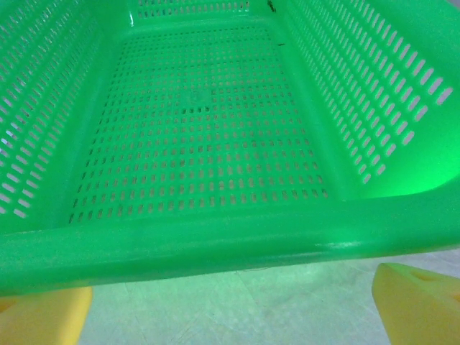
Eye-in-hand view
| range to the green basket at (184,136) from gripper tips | 15.1cm |
